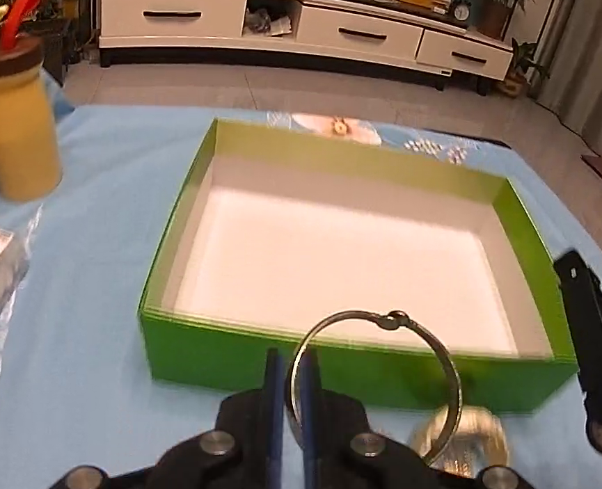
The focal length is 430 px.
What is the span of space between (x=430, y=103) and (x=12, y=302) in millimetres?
1955

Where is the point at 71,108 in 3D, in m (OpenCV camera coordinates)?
(-0.268, -0.162, 0.432)

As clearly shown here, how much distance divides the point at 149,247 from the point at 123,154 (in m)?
0.14

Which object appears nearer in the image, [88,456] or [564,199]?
[88,456]

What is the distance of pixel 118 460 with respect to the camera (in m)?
0.20

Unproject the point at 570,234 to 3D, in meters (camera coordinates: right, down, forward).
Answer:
(0.340, -0.014, 0.463)

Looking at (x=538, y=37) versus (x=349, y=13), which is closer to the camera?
(x=349, y=13)

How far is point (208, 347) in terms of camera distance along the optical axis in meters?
0.21

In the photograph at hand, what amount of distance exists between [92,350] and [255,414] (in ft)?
0.65

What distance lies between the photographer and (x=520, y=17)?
2071mm

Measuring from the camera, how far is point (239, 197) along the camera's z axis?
0.38 m

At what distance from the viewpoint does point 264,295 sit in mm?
306

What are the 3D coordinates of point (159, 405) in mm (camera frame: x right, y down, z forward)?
(-84, 95, 230)

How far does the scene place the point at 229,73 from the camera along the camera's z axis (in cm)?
169.2

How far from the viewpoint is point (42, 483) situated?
0.18 meters

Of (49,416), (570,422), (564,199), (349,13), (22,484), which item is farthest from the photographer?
(349,13)

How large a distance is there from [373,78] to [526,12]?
3.896ft

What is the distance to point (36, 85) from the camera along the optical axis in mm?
290

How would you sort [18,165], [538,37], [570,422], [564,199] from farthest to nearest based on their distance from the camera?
[538,37] > [564,199] > [18,165] > [570,422]

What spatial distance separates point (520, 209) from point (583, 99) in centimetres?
248.0

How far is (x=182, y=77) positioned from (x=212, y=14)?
11.42 inches

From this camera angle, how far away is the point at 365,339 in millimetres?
294
